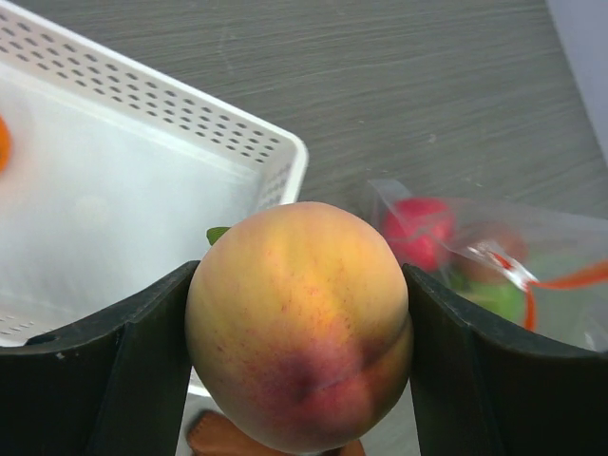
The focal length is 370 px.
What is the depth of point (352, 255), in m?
0.106
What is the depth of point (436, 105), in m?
0.481
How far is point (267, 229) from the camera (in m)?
0.110
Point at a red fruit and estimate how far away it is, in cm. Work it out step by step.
Position in the image: (419, 223)
Edges: (381, 227), (448, 237)
Size in the image = √((448 - 381)² + (237 - 227)²) = 68 px
Real size ≈ 6.8 cm
Distance from the camera = focal length · real size / size in the image = 370 · 6.8 / 68 = 37.0 cm
